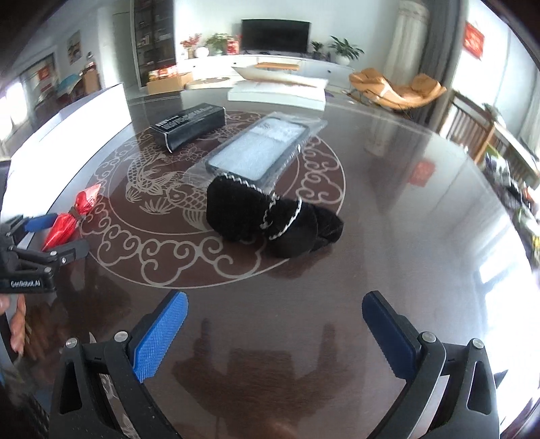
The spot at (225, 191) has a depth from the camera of 14 centimetres.
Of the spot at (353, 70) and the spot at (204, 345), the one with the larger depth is the spot at (353, 70).
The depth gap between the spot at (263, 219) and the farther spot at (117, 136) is 15 centimetres.
